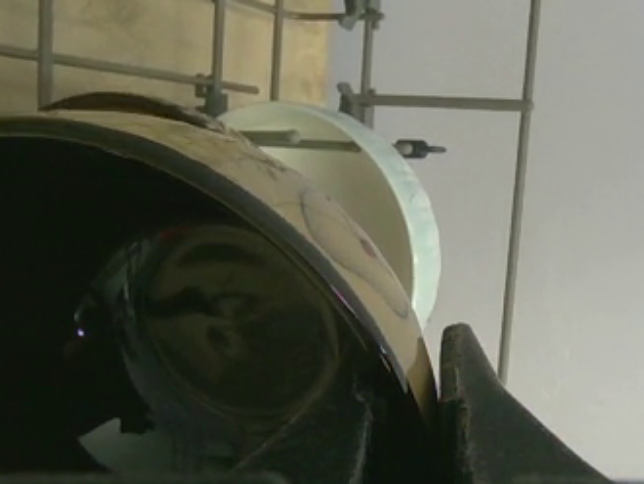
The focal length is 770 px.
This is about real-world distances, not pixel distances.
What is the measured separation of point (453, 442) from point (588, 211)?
0.41m

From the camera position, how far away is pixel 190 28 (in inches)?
14.98

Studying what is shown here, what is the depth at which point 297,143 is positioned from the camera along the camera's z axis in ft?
0.95

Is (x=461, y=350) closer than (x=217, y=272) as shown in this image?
Yes

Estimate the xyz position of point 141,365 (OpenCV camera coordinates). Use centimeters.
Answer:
(-4.0, 2.8, 18.0)

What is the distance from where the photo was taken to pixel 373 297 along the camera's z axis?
0.372 feet

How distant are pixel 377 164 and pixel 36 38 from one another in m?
0.14

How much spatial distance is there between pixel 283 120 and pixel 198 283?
0.13 metres

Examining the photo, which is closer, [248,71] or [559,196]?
[248,71]

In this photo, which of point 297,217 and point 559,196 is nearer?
point 297,217

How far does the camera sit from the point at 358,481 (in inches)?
2.92

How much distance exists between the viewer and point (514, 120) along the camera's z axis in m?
0.49

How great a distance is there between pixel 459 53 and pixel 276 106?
0.25 meters

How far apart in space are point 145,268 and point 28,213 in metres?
0.03

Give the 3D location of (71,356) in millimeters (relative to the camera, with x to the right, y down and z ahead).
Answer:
(-55, 25, 177)

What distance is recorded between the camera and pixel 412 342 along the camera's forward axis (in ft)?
0.38

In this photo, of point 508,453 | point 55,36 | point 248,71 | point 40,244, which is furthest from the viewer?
point 248,71

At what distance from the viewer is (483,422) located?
3.61 inches

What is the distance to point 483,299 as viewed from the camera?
0.50m

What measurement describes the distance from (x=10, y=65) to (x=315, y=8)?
22.7cm

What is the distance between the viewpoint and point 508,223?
1.614 feet

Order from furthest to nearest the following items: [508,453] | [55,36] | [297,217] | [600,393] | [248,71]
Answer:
[600,393]
[248,71]
[55,36]
[297,217]
[508,453]

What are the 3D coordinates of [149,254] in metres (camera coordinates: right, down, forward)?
(-0.037, 0.003, 0.174)
